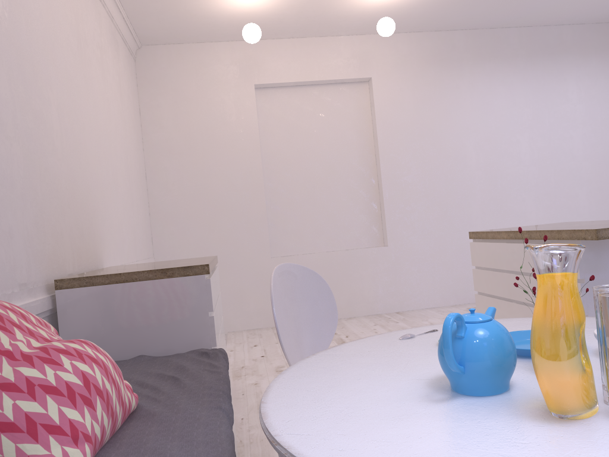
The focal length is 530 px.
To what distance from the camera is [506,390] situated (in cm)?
94

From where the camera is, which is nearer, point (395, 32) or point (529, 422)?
point (529, 422)

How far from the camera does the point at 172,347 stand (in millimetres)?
2307

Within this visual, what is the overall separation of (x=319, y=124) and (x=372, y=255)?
1497mm

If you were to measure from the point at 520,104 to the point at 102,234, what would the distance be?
4.58 metres

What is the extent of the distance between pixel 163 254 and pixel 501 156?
12.2 ft

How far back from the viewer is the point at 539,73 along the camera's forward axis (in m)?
5.78

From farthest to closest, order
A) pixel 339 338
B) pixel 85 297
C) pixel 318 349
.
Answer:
pixel 339 338
pixel 85 297
pixel 318 349

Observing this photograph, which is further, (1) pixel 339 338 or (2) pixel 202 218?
(2) pixel 202 218

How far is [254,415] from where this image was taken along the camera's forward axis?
280cm

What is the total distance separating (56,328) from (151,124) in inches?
129

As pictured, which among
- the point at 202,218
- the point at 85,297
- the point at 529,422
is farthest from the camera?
the point at 202,218

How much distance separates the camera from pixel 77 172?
2.90 metres

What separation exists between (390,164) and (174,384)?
419 centimetres

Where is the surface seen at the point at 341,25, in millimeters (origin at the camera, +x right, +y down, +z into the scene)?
(368, -2009, 5217)

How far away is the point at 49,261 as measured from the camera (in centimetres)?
233

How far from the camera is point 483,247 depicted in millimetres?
3091

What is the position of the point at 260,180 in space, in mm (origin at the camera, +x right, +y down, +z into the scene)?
(-451, -487, 5365)

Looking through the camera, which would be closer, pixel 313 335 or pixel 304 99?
pixel 313 335

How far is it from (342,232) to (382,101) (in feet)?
4.72

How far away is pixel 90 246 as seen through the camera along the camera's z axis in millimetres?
3016

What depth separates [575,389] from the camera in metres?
0.77

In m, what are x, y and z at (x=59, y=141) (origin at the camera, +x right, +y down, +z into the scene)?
(-1.22, -0.43, 2.63)
